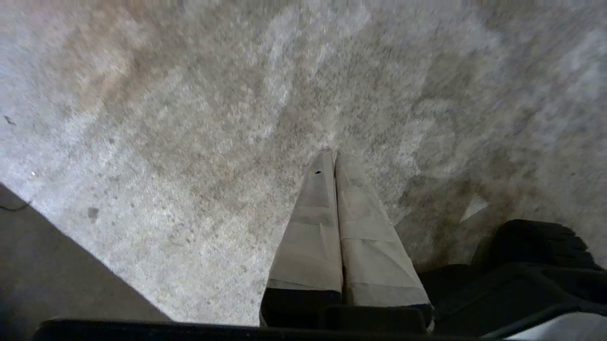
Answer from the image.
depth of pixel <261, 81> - 0.455 m
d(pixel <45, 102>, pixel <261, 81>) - 0.343 m
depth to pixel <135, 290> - 0.568 m
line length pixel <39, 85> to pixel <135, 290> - 0.377 m
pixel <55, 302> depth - 0.582 m
